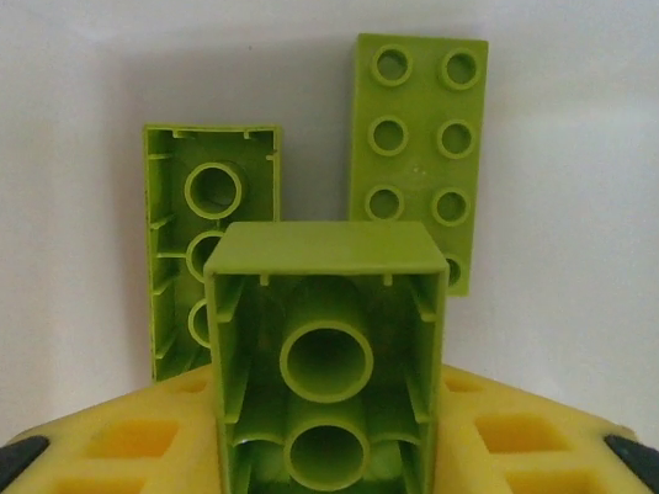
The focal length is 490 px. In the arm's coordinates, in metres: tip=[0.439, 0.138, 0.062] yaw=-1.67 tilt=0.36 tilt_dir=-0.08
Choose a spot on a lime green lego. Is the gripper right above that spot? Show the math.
Lime green lego: pixel (418, 86)
Where the gripper would land: (324, 386)
Offset right in the image: about 0.022 m
Offset up in the image: about 0.060 m
Image right, in the arm's axes = (cos(yaw), sin(yaw)) = (cos(-1.67), sin(-1.67)) = (-0.099, -0.995)
Image up, in the arm's axes = (-sin(yaw), cos(yaw)) = (0.995, -0.099)
Move = offset right * image right + offset up * image up = 0.022 * (-0.099, -0.995) + 0.060 * (0.995, -0.099) = (0.058, -0.028) m
Target = tip + move = (0.439, 0.138) + (0.058, -0.028) = (0.497, 0.110) m
Length of the move = sqrt(0.058^2 + (-0.028)^2) = 0.064 m
Lined up (within 0.02 m)? 0.064 >= 0.02, so no
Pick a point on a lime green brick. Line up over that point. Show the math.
Lime green brick: pixel (328, 309)
Where the gripper would land: (324, 386)
Offset right in the image: about 0.000 m
Offset up in the image: about 0.020 m
Image right, in the arm's axes = (cos(yaw), sin(yaw)) = (cos(-1.67), sin(-1.67)) = (-0.099, -0.995)
Image up, in the arm's axes = (-sin(yaw), cos(yaw)) = (0.995, -0.099)
Move = offset right * image right + offset up * image up = 0.000 * (-0.099, -0.995) + 0.020 * (0.995, -0.099) = (0.020, -0.002) m
Target = tip + move = (0.439, 0.138) + (0.020, -0.002) = (0.459, 0.136) m
Length of the move = sqrt(0.020^2 + (-0.002)^2) = 0.02010 m
Already lined up (within 0.02 m)? 0.02010 >= 0.02, so no
